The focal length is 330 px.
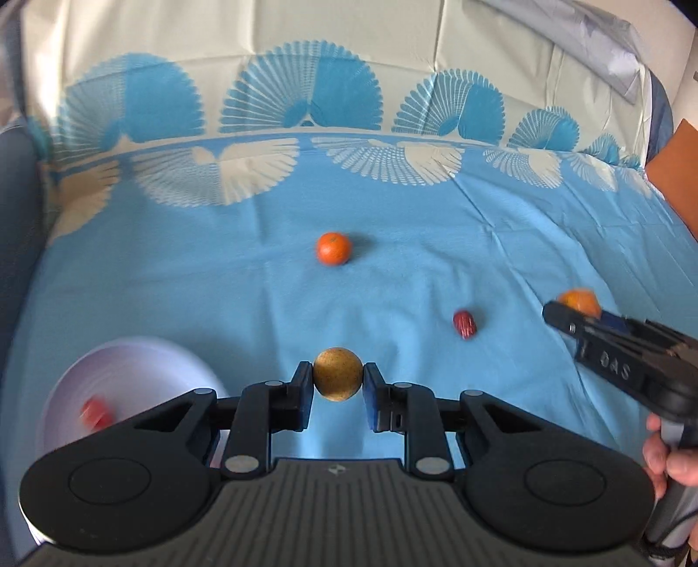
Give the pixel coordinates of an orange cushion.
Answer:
(681,183)

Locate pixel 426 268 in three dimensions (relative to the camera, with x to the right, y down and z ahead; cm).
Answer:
(10.1, -2.7, 37.0)

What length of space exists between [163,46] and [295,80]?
0.219 m

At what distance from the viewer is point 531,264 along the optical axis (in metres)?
0.397

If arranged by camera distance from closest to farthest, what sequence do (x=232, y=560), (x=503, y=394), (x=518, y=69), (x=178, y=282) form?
(x=232, y=560) → (x=503, y=394) → (x=178, y=282) → (x=518, y=69)

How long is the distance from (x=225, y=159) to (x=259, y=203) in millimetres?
124

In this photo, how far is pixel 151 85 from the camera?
35.3 cm

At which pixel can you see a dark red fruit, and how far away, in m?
[465,324], 0.315 m

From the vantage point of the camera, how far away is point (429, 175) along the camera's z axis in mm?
488

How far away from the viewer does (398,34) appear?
412 millimetres

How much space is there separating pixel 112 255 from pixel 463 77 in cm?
65.0

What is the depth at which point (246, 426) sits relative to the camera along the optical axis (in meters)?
0.075

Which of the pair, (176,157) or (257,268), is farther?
(176,157)

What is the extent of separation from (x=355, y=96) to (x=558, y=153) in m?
0.532

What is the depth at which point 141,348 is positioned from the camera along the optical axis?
24.9cm

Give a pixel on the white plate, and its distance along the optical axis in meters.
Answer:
(131, 362), 0.246 meters

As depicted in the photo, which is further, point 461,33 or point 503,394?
point 461,33

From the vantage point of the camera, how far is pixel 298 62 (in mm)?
411

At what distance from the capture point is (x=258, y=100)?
1.429 ft

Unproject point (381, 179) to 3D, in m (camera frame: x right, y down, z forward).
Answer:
(0.062, -0.167, 0.464)

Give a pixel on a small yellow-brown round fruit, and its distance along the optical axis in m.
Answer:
(338,374), 0.139 m
